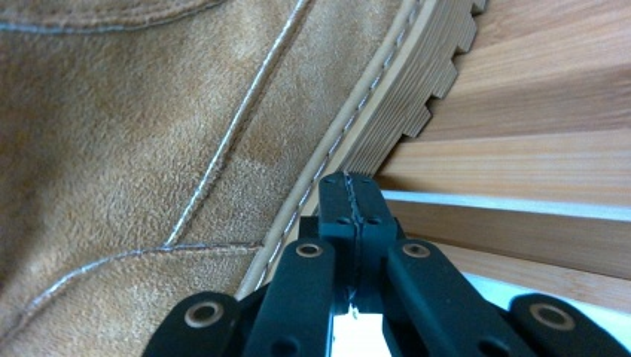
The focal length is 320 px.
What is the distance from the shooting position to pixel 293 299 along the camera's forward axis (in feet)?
0.18

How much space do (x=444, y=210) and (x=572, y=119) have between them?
0.23 metres

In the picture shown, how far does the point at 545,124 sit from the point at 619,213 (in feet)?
0.10

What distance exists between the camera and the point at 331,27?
3.82 inches

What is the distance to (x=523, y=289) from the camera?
0.24 meters

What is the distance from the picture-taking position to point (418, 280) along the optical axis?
61mm

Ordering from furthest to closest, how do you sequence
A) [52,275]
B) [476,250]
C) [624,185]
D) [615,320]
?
[476,250] > [615,320] > [52,275] > [624,185]

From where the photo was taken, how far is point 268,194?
106 mm

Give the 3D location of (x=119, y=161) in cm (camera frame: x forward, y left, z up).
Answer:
(8.7, 5.2, 0.5)

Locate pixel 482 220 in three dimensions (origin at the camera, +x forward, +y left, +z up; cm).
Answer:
(27.4, -14.3, -3.6)

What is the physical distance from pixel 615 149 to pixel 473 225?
21.6 centimetres

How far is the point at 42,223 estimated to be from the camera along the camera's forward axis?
0.310ft

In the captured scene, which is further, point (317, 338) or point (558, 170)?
point (558, 170)

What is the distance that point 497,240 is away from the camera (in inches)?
10.22

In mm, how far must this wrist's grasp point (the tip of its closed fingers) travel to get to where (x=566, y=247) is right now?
206

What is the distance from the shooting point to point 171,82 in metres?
0.08

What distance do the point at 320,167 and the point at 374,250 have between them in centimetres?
4.7

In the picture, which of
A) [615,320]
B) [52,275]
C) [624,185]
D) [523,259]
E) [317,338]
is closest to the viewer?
[317,338]

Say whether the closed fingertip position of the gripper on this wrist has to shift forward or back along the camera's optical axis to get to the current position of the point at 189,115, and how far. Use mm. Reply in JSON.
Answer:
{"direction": "back", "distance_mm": 28}

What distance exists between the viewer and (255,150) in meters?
0.10

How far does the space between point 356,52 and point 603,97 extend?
0.07m

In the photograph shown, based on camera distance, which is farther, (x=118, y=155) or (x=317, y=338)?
(x=118, y=155)

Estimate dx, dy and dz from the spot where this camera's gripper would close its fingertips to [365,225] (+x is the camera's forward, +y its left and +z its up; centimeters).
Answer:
(-3.4, -0.3, -0.5)

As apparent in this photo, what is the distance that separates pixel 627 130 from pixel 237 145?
0.10m

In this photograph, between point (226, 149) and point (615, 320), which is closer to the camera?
point (226, 149)

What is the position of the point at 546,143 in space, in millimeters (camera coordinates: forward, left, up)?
(90, -65, 10)

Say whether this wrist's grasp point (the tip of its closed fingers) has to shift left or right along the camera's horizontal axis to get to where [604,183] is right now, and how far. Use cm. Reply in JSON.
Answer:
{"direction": "right", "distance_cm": 6.0}
